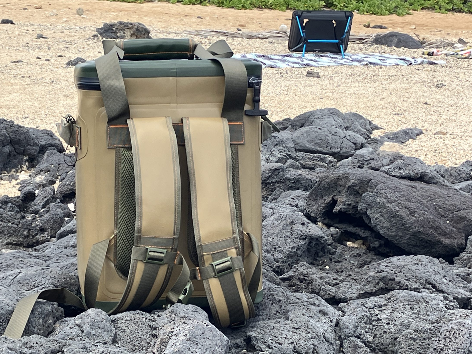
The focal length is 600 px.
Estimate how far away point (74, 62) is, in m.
9.508
